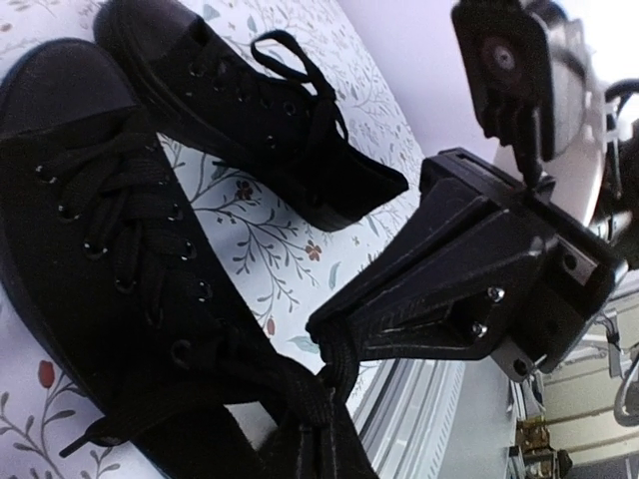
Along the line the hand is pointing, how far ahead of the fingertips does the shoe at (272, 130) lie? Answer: 14.2cm
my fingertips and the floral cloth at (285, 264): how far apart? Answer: 14.6cm
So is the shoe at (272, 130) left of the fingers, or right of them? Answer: Left
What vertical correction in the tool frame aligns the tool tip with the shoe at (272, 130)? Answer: Up: 5.9cm
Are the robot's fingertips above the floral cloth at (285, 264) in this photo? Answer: No
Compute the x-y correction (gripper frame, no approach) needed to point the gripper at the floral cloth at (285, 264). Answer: Left: 2.3cm, down: 3.2cm
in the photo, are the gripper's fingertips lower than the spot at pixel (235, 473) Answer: No
